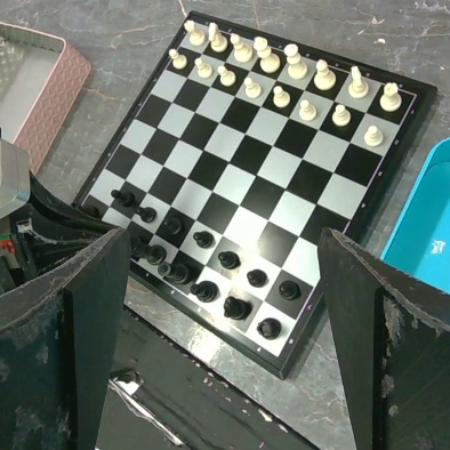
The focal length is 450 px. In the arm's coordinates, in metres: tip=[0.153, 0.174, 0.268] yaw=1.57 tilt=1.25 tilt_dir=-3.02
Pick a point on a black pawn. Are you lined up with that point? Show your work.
Black pawn: pixel (270, 327)
Spot straight below the gripper: (325, 303)
Offset right in the picture ≈ -0.041 m
Offset up in the picture ≈ -0.019 m
Picture right, in the arm's axes = (cos(yaw), sin(yaw)) = (cos(1.57), sin(1.57)) = (0.001, 1.000)
Picture up, in the arm's axes = (-sin(yaw), cos(yaw)) = (-1.000, 0.001)
Move = offset right * picture right + offset up * picture up = -0.041 * (0.001, 1.000) + (-0.019) * (-1.000, 0.001) = (0.019, -0.041) m
New position = tip + move = (0.153, 0.174) + (0.019, -0.041) = (0.172, 0.133) m
Length of the move = sqrt(0.019^2 + (-0.041)^2) = 0.045 m
Lined up (within 0.02 m)? 0.045 >= 0.02, so no
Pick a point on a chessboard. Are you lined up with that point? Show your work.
Chessboard: pixel (228, 165)
Spot straight below the gripper: (325, 303)
Offset right in the picture ≈ -0.078 m
Offset up in the picture ≈ 0.131 m
Picture right, in the arm's axes = (cos(yaw), sin(yaw)) = (cos(1.57), sin(1.57)) = (0.001, 1.000)
Picture up, in the arm's axes = (-sin(yaw), cos(yaw)) = (-1.000, 0.001)
Move = offset right * picture right + offset up * picture up = -0.078 * (0.001, 1.000) + 0.131 * (-1.000, 0.001) = (-0.131, -0.078) m
New position = tip + move = (0.153, 0.174) + (-0.131, -0.078) = (0.022, 0.096) m
Length of the move = sqrt((-0.131)^2 + (-0.078)^2) = 0.152 m
Lined up (within 0.02 m)? 0.152 >= 0.02, so no
